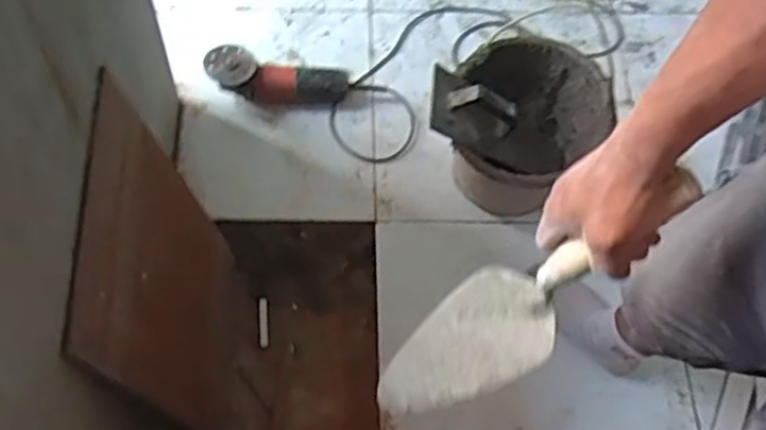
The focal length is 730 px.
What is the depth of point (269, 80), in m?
1.321
